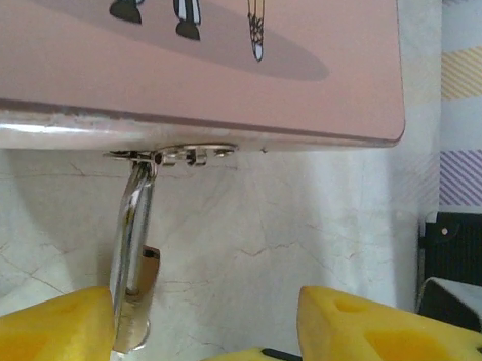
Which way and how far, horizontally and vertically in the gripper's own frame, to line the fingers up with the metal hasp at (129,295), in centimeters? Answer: Go 2.5 cm to the left and 2.9 cm down.
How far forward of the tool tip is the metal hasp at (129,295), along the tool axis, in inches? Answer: Estimated 1.3 in.
